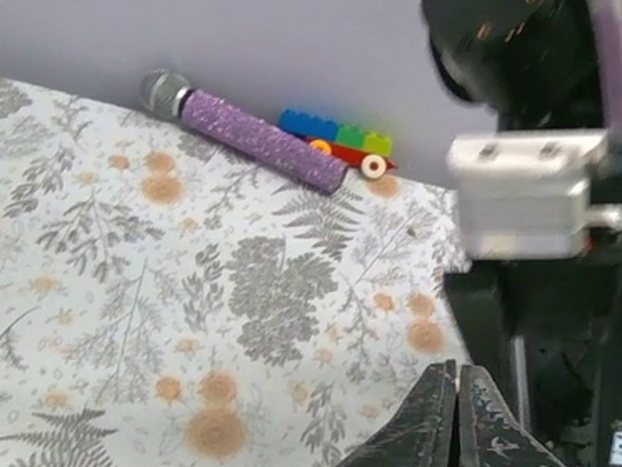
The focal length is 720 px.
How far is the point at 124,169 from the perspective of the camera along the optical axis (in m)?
0.78

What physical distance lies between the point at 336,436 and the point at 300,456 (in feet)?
0.12

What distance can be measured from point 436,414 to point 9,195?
691 mm

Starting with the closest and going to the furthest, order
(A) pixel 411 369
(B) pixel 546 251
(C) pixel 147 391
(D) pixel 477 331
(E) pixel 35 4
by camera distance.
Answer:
1. (B) pixel 546 251
2. (D) pixel 477 331
3. (C) pixel 147 391
4. (A) pixel 411 369
5. (E) pixel 35 4

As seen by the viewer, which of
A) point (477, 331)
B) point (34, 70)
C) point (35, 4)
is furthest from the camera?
point (34, 70)

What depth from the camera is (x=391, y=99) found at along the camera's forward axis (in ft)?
2.74

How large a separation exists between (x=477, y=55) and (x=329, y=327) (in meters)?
0.44

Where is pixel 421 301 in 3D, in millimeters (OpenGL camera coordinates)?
(113, -69, -727)

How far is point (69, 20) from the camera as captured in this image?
83.1 cm

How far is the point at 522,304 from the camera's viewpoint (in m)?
0.31

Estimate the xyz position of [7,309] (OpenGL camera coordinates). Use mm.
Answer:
(-241, -64, -644)

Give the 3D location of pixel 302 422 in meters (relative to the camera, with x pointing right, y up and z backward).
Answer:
(-0.006, -0.159, -0.607)

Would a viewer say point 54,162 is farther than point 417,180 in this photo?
No

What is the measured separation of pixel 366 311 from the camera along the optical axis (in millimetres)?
705

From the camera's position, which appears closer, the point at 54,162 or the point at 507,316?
the point at 507,316

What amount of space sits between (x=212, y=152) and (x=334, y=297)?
0.23 meters

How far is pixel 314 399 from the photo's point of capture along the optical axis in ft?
2.05

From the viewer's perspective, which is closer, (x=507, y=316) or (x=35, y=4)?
(x=507, y=316)

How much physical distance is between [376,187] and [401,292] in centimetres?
15.6

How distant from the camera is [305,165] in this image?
0.80 m

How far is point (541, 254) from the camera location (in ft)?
0.82

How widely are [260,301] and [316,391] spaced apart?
4.23 inches

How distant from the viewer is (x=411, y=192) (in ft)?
2.76
